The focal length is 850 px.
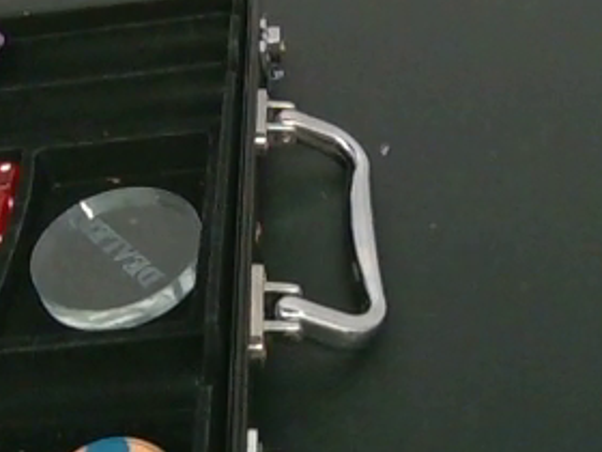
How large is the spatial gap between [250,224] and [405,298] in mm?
57

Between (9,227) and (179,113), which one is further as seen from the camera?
(179,113)

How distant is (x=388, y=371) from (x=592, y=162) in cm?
12.2

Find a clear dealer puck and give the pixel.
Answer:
(117, 257)

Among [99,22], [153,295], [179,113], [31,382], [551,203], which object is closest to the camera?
[31,382]

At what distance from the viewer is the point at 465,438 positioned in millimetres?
242

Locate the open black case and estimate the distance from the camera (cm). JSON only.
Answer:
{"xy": [233, 362], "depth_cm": 23.0}

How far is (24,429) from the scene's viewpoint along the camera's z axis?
24.5 centimetres

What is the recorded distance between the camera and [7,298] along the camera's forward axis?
0.288 m

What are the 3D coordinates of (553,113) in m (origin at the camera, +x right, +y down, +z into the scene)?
(0.104, -0.047, 0.344)

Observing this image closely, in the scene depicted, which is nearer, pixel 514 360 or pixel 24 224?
pixel 514 360

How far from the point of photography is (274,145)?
321 mm

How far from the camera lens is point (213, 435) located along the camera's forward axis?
21.3 cm

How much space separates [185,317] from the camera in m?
0.270

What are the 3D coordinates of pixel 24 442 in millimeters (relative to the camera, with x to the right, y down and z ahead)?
(-77, 60, 243)

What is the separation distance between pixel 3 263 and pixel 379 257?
0.130 meters

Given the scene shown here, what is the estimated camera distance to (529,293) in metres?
0.277

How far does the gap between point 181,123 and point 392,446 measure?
160mm

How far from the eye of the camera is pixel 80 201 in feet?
1.068
